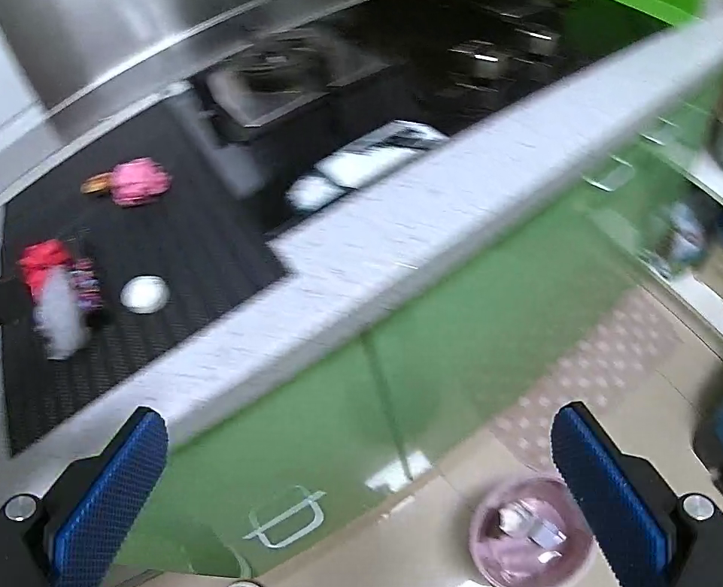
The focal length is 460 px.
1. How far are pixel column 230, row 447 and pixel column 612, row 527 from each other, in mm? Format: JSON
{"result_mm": 368}
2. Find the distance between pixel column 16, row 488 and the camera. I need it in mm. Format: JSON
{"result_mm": 277}
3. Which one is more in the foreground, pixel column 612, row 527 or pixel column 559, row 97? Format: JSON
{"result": "pixel column 612, row 527"}
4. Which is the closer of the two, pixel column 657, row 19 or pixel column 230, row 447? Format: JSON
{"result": "pixel column 230, row 447"}
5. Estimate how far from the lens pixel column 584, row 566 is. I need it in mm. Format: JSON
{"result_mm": 567}
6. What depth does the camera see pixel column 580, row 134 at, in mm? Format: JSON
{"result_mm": 405}
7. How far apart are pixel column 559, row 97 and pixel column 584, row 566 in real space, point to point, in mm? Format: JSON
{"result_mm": 662}
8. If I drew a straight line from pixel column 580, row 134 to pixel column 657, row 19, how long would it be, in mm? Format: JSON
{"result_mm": 424}
